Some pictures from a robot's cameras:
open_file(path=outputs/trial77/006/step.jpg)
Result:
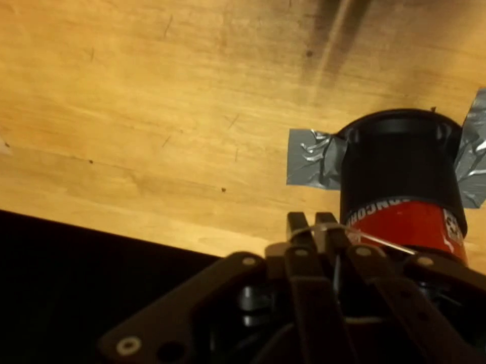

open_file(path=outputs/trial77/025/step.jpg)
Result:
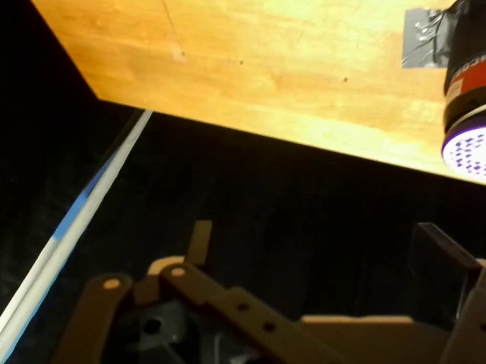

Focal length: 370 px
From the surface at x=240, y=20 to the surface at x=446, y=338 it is 40.1 cm.
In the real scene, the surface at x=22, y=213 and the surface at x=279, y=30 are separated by 66.1 cm, point to point.
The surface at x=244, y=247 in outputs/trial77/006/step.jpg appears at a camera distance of 44.1 cm.
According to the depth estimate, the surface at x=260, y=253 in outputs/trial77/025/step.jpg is 72.7 cm from the camera.
